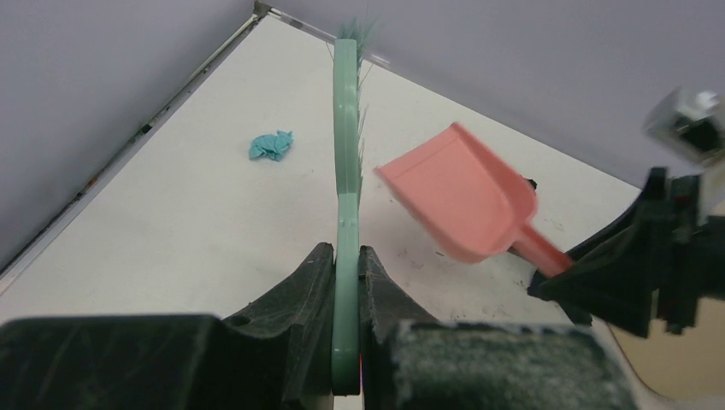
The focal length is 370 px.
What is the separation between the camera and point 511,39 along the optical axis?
2.064 feet

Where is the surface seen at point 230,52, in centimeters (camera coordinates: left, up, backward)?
(20.8, 25.1, -58.8)

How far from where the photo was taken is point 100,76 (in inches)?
15.19

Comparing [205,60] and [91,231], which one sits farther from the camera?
[205,60]

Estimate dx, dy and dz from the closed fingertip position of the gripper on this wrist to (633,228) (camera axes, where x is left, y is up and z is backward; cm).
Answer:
(-18.2, 0.5, -8.8)

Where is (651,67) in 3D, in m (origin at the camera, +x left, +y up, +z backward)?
(-0.477, 0.233, -0.600)

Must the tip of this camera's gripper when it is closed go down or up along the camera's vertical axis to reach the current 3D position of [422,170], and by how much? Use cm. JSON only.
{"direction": "up", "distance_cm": 5.7}

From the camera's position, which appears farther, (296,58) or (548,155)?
(548,155)

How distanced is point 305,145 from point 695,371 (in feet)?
1.951

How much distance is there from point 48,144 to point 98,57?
0.101 metres

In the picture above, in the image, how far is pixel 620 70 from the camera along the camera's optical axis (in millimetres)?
616

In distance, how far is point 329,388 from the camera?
96 millimetres

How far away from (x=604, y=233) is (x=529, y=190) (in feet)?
0.331

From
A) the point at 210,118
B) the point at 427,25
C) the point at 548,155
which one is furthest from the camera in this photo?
the point at 548,155

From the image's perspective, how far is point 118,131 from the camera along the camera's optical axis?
44.9 cm

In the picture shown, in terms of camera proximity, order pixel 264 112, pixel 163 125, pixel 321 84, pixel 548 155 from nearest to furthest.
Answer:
pixel 163 125 < pixel 264 112 < pixel 321 84 < pixel 548 155

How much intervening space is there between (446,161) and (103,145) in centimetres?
39.8

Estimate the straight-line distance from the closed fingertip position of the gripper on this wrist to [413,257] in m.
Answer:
0.334

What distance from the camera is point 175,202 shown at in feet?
1.348

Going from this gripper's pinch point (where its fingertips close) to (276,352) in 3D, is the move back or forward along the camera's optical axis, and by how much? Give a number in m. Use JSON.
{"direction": "back", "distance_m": 0.106}

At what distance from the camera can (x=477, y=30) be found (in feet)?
2.079

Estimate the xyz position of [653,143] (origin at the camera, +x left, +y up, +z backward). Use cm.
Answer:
(-55.9, 12.5, -69.7)

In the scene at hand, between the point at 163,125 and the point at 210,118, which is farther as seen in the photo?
the point at 210,118

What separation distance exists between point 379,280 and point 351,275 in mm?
16

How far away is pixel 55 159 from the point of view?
37.1 centimetres

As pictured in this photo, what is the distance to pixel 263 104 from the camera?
0.540m

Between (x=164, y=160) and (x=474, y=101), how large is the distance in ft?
1.843
